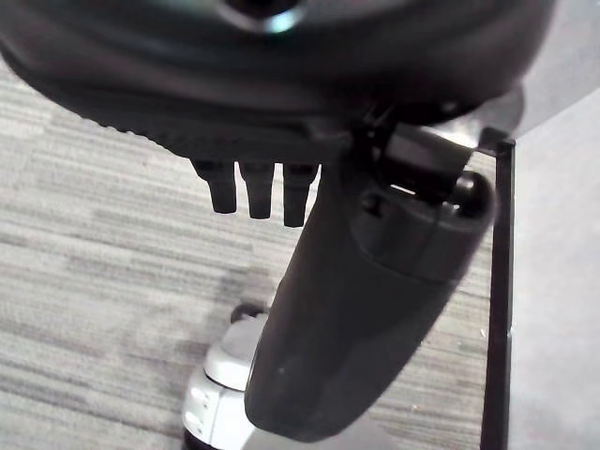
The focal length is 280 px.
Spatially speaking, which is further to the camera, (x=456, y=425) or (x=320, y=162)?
(x=456, y=425)

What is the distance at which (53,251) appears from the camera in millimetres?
533

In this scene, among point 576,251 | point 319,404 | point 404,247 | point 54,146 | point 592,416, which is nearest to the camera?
point 404,247

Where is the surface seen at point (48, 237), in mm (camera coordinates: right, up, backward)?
(-484, -8, -538)

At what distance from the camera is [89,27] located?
0.040 meters

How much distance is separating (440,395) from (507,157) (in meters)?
0.626

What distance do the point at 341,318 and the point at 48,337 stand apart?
0.639 m

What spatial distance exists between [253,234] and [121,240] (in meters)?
0.257

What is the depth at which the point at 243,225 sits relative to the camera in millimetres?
606

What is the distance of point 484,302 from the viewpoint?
0.675 m

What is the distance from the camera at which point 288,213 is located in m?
0.179

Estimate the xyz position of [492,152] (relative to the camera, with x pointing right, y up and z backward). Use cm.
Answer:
(54.0, 22.9, -79.7)

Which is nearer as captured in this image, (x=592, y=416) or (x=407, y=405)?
(x=592, y=416)

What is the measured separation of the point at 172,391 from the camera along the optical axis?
1.666 ft

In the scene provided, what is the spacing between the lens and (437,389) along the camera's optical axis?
1.979 feet

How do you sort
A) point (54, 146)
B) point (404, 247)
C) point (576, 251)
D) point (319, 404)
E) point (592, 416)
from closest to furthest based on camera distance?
point (404, 247)
point (319, 404)
point (592, 416)
point (576, 251)
point (54, 146)

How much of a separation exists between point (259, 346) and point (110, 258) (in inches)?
20.78

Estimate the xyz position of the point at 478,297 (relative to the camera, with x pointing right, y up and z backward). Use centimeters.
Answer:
(42.4, -15.3, -67.5)

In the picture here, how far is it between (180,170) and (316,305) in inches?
24.34

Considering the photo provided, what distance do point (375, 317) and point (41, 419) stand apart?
66.2 cm

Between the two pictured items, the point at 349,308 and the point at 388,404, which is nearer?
the point at 349,308

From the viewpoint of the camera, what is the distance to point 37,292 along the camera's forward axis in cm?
51.0

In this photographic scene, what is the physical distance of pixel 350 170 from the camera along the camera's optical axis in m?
0.062
